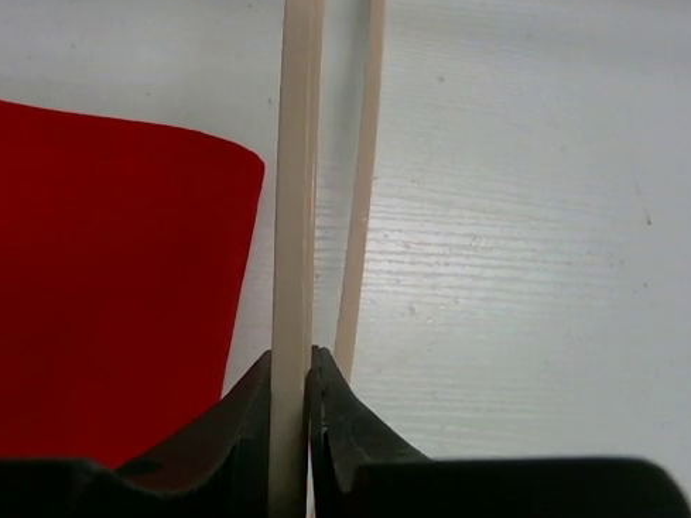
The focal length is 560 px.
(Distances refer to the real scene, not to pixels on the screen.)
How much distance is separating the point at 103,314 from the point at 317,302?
9.1 centimetres

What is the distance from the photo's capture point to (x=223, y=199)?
0.24 m

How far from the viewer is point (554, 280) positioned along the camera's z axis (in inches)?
10.56

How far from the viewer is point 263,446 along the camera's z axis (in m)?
0.10

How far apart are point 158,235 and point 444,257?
12.9 cm

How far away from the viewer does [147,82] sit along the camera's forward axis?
27.0 cm

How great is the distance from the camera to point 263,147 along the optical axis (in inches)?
10.56

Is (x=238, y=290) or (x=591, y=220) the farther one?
(x=591, y=220)

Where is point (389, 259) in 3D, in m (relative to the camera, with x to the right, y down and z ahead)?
(0.020, 0.000, 0.261)

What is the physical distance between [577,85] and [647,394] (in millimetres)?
159

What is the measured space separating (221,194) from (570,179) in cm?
17.0

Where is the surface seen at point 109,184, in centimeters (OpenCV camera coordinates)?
(-10.1, -3.2, 23.6)

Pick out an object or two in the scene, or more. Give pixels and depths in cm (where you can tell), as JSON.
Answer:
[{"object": "hanger", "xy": [296, 163]}, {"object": "trousers", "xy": [45, 275], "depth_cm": 22.7}]

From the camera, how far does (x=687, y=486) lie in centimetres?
24.9

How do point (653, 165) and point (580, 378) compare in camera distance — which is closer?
point (580, 378)

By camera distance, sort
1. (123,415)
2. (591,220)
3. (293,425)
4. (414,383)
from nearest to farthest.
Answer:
(293,425) → (123,415) → (414,383) → (591,220)

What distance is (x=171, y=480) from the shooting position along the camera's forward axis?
0.07 m

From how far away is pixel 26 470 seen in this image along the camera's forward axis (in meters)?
0.03
